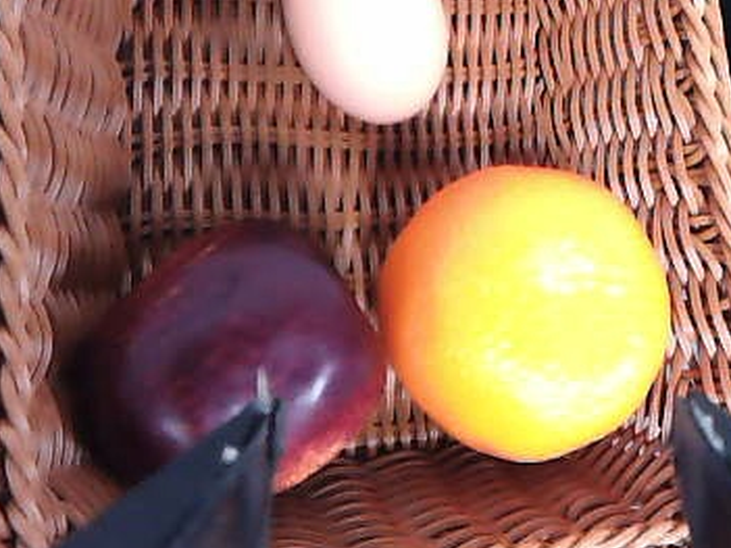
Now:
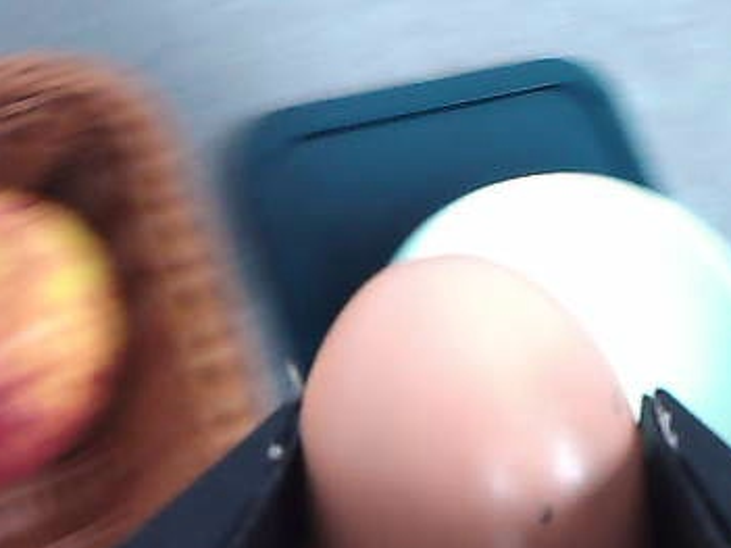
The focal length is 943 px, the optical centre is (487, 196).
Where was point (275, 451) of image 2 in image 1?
on the gripper
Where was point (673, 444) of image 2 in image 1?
on the gripper
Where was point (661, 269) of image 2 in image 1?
out of view
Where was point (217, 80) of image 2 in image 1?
out of view
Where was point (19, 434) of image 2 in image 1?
out of view
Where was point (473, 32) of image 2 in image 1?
out of view
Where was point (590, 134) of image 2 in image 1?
out of view
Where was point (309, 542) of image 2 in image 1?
on the gripper
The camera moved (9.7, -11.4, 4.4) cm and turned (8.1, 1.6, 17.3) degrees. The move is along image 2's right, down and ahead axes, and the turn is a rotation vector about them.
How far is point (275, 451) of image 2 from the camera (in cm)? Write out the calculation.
In image 1: it moves with the camera, so can't triangulate
Depth ≈ 10.8 cm
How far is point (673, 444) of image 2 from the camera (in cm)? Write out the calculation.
In image 1: it moves with the camera, so can't triangulate
Depth ≈ 10.9 cm
